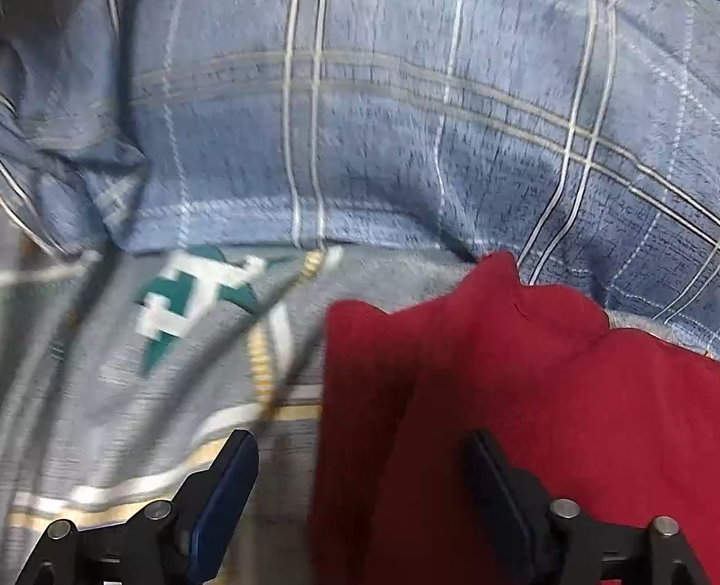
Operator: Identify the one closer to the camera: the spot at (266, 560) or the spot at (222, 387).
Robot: The spot at (266, 560)
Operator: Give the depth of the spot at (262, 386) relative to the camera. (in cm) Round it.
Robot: Around 14 cm
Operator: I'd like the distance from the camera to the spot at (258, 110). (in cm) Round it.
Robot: Around 17 cm
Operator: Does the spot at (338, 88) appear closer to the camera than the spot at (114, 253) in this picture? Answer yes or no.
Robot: Yes
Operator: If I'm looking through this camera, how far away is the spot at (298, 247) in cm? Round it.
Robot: Around 20 cm
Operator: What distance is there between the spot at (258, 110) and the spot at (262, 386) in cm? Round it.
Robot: Around 13 cm
